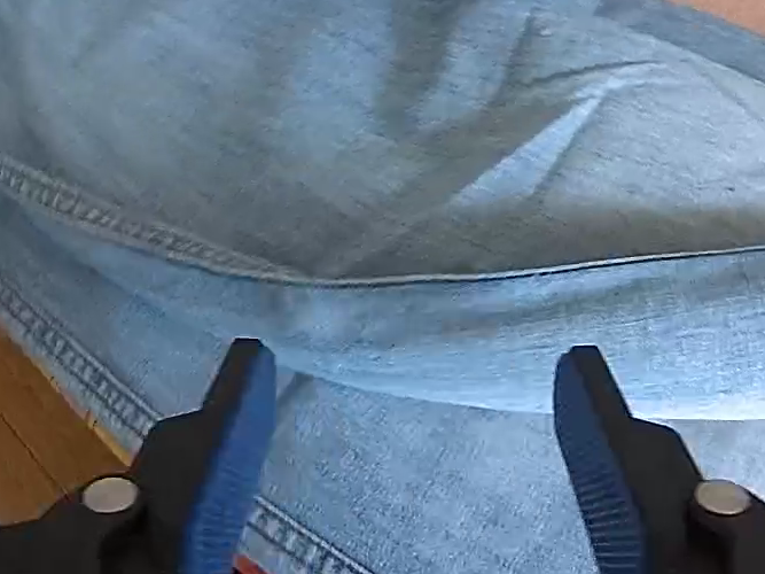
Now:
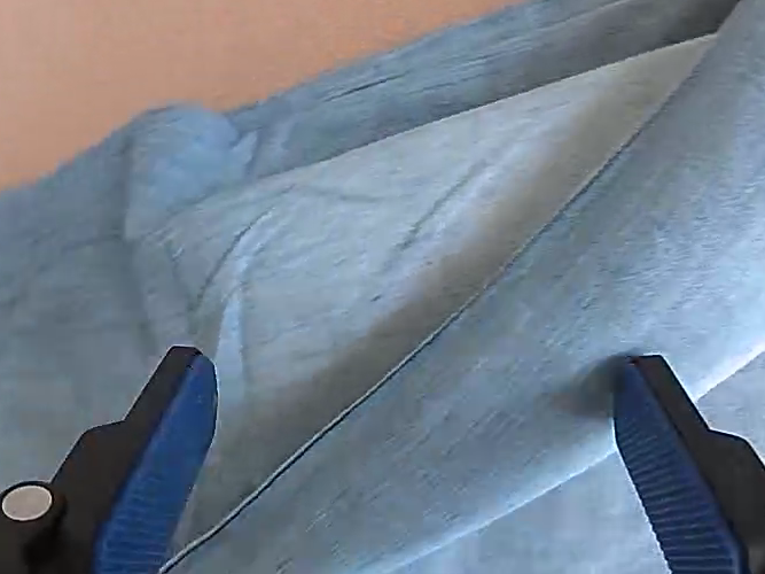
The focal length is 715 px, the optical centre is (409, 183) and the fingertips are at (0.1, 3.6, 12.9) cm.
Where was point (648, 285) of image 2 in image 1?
out of view
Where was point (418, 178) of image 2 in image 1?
out of view
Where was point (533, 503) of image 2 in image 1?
[715, 422]
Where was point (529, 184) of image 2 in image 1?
out of view
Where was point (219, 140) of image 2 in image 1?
out of view
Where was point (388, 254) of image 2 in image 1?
[755, 165]
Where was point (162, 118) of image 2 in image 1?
out of view
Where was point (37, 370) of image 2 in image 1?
[218, 28]
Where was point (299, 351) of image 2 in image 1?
[630, 184]
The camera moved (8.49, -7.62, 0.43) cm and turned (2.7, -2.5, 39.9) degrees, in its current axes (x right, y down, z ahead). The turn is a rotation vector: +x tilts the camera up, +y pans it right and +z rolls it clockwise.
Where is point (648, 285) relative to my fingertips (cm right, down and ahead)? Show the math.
Same point in image 1: out of view, so can't triangulate
Depth by eye ~ 12.4 cm
Right of the camera ~ 4.3 cm
Down from the camera ~ 1.8 cm
Offset = (right, down, depth) - fingertips = (4.3, 1.8, 12.4) - (0.1, 3.6, 12.9) = (4.2, -1.8, -0.5) cm
Would closing now pinch that exact spot? no
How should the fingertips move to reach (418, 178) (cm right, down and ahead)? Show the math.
Same point in image 1: out of view, so can't triangulate
Depth by eye ~ 18.4 cm
Right of the camera = (x - centre x) * depth / focal length = (418 - 409) * 18.4 / 715 = 0.2 cm
Down from the camera = (y - centre y) * depth / focal length = (178 - 183) * 18.4 / 715 = -0.1 cm
Offset = (right, down, depth) - fingertips = (0.2, -0.1, 18.4) - (0.1, 3.6, 12.9) = (0.1, -3.7, 5.5) cm
Would closing now pinch that exact spot? no
